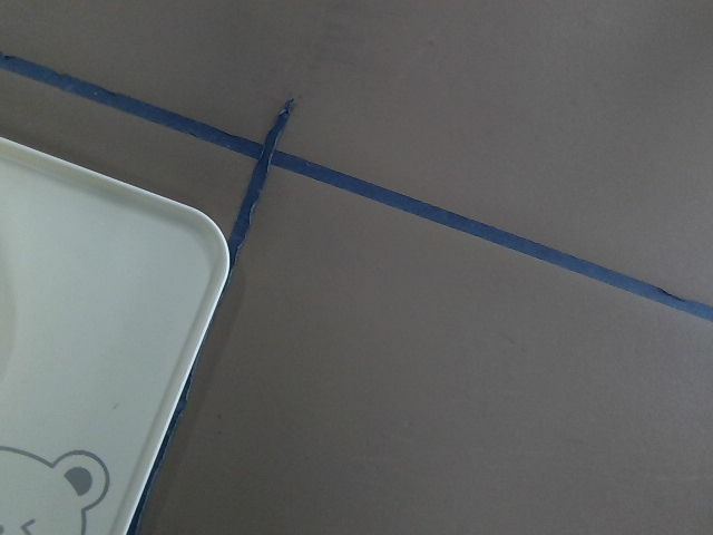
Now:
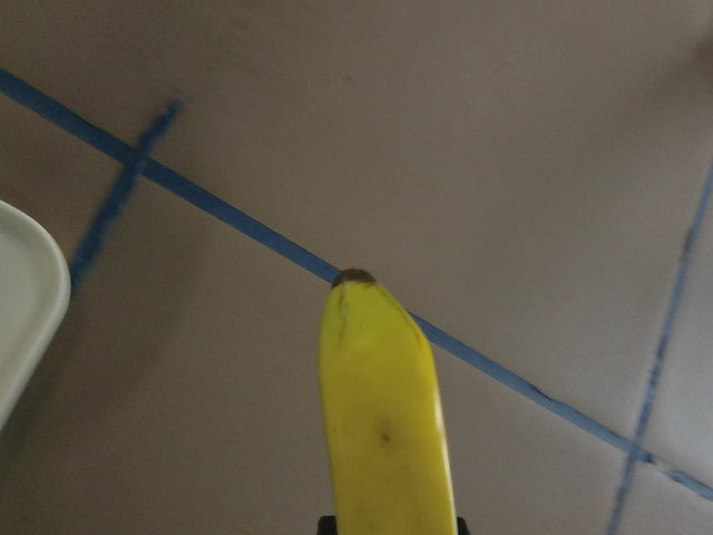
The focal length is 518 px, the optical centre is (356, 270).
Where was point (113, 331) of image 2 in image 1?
[268, 291]
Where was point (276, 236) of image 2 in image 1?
[386, 197]
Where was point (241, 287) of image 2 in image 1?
[362, 244]
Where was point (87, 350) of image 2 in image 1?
[251, 308]
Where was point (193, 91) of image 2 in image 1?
[300, 89]
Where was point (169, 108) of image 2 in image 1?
[285, 106]
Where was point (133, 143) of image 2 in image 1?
[261, 140]
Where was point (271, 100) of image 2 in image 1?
[365, 82]
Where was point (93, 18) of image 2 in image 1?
[218, 48]
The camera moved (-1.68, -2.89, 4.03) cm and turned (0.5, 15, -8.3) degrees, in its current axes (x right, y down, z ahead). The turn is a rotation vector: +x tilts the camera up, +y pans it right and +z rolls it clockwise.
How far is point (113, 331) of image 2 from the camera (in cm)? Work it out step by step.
Same point in image 1: (268, 291)
Lens distortion: small
Corrected for the turn = (268, 291) rotated by (-0.5, -15, 8.3) degrees = (116, 273)
Shift in y = 273 - 331 = -58 px
Pixels from centre = 273 - 270 = 3 px
Depth = (focal length × move down - pixels from centre × move ahead) / shift = (518 × (-2.89) - 3 × 4.03) / (-58) = (-1497.02 - 12.09) / (-58) = -1509.11 / (-58) = 26.0 cm
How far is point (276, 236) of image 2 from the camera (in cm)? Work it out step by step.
Same point in image 1: (386, 197)
Lens distortion: small
Corrected for the turn = (386, 197) rotated by (-0.5, -15, 8.3) degrees = (260, 196)
Shift in y = 196 - 236 = -40 px
Pixels from centre = 196 - 270 = -74 px
Depth = (focal length × move down - pixels from centre × move ahead) / shift = (518 × (-2.89) - (-74) × 4.03) / (-40) = (-1497.02 - (-298.22)) / (-40) = -1198.8 / (-40) = 30.0 cm
